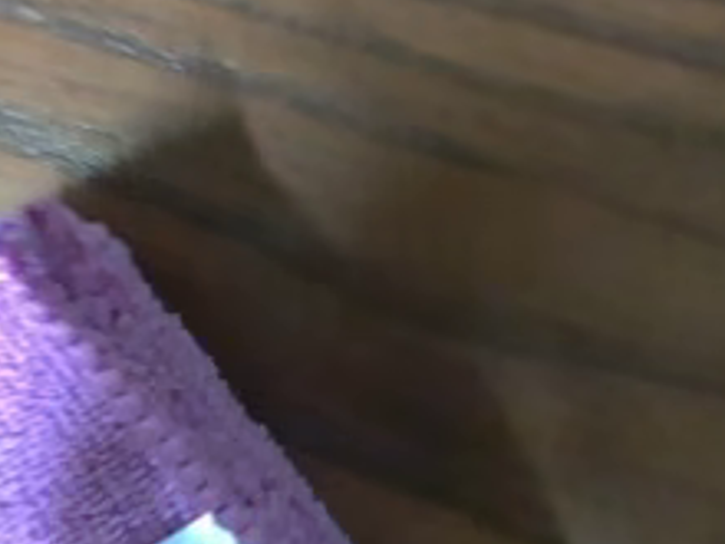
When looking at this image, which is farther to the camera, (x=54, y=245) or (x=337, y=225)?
(x=337, y=225)

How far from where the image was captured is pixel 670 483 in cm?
11.6

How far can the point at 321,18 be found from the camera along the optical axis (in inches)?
4.53

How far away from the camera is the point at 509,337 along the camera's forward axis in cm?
11.6

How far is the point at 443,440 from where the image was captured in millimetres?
117

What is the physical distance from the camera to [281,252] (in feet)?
0.383

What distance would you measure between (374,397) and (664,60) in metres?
0.045

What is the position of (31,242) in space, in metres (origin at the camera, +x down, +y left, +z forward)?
(-0.003, 0.030, 0.095)

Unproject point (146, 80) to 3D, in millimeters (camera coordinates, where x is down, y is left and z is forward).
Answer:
(-21, 24, 117)

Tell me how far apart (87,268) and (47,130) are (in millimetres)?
28

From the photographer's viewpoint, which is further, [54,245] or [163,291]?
[163,291]

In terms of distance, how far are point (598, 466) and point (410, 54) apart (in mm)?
48

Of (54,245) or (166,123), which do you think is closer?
(54,245)

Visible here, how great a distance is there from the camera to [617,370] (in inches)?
4.54

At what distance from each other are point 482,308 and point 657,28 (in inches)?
1.30

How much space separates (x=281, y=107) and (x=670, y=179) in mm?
41

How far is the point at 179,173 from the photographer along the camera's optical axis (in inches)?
4.60

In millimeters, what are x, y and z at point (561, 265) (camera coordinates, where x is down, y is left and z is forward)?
(-1, -20, 115)

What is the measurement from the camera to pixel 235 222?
0.383 ft

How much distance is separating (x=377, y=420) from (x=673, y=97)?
0.045 m

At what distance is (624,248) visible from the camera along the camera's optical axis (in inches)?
4.51
